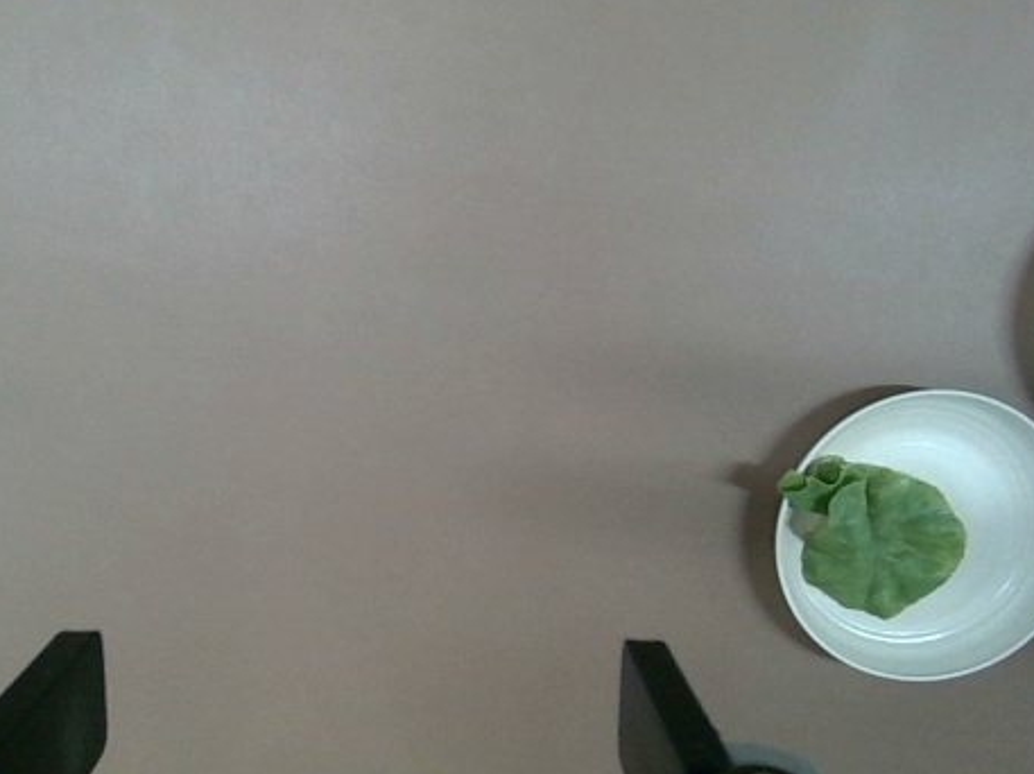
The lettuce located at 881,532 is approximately 11.0 cm in width.
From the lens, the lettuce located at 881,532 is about 57.6 cm away.
